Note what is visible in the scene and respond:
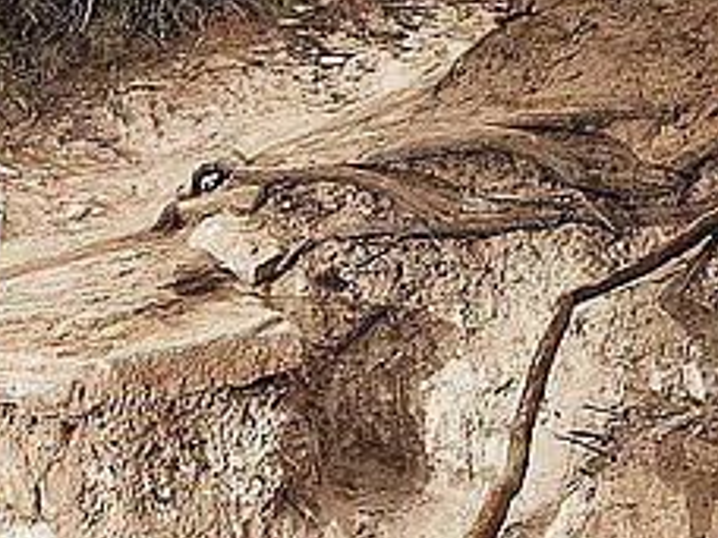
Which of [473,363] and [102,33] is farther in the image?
[102,33]

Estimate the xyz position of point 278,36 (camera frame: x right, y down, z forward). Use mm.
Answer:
(-469, -1355, 6735)

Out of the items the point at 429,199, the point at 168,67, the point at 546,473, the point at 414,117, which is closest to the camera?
the point at 546,473

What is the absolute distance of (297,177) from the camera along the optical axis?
3.85m

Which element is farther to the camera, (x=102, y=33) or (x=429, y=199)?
(x=102, y=33)

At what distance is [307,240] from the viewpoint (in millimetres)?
3634

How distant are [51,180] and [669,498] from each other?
3.42 m

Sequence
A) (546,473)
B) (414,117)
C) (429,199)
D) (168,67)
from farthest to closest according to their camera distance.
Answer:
(168,67)
(414,117)
(429,199)
(546,473)

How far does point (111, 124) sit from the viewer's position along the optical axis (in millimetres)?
5984

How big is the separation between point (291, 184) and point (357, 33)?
3.14 m

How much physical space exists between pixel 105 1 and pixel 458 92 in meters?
2.92

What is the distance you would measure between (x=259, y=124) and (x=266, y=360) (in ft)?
9.18

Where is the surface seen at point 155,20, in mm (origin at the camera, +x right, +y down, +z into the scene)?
(-1181, -1451, 6660)

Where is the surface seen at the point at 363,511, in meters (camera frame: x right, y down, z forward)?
(0.00, 0.64, 3.17)

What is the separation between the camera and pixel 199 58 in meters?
6.53

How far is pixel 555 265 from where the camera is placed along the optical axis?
3.51 metres

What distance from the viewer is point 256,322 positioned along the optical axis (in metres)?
3.27

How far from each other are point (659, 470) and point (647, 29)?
6.76ft

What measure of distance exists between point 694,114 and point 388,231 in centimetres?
107

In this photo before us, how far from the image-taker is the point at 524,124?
394cm

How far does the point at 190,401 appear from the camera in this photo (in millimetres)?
3085

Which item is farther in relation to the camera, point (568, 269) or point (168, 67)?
point (168, 67)

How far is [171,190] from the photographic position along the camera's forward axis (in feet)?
16.1
